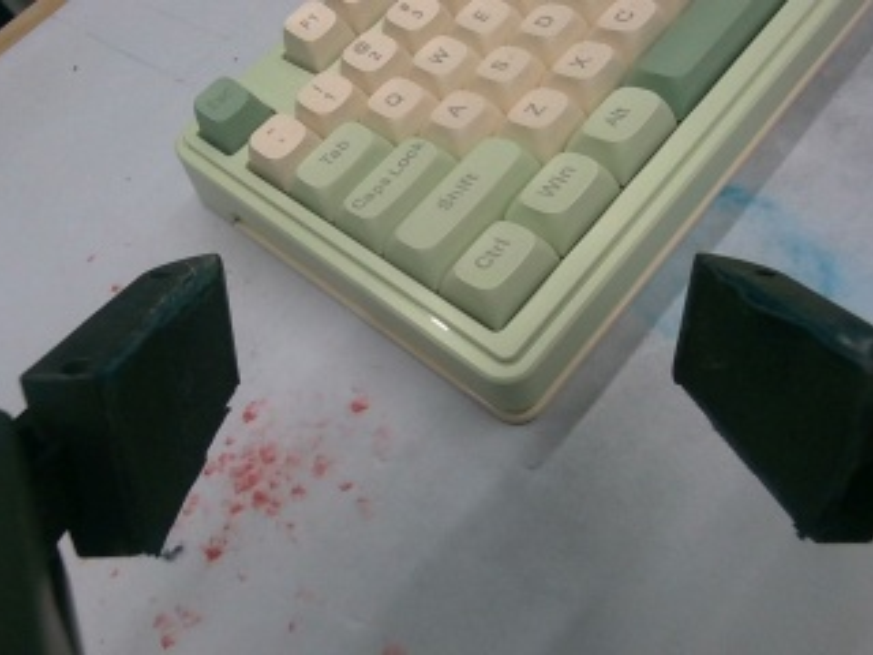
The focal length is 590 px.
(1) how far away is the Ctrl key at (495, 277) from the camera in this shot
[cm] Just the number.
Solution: 12.7
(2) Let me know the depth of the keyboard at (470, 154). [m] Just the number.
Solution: 0.147
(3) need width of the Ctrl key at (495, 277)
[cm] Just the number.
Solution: 2.2
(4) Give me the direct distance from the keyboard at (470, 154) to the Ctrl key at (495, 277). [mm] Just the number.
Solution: 38
